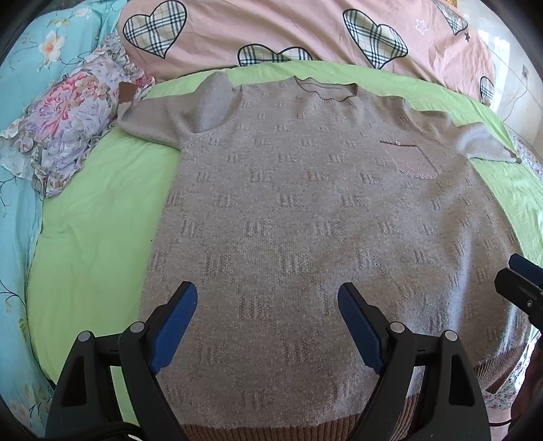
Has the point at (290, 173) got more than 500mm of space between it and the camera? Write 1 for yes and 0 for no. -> 0
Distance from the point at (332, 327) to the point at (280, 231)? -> 105mm
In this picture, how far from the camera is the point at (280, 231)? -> 209mm
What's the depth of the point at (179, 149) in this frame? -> 310mm
